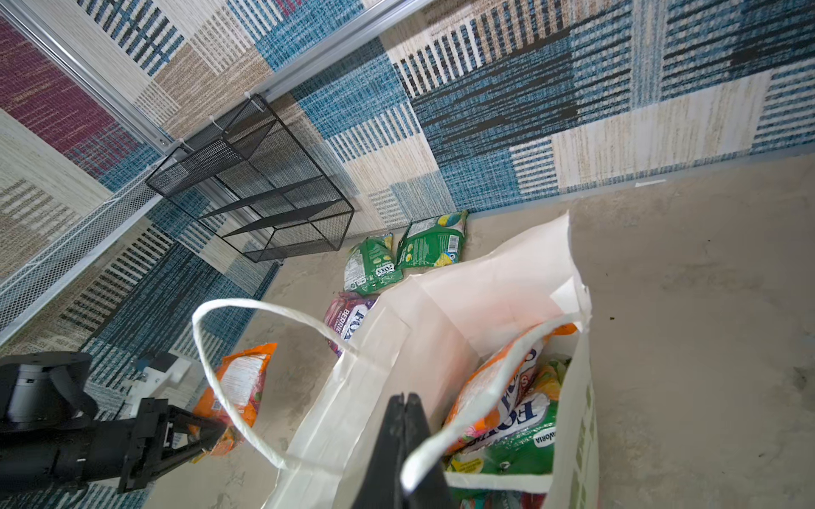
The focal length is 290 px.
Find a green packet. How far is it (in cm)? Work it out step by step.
Pixel: (431, 244)
Opposite edges: (398, 250), (465, 235)
Size in the image = sqrt((465 - 398)^2 + (250 - 235)^2) = 69 px
Actual size: about 14.7 cm
Depth = focal length * actual size / size in the image = 290 * 14.7 / 69 = 61.8 cm
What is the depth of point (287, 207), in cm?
77.7
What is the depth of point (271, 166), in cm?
71.5
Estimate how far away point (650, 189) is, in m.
0.461
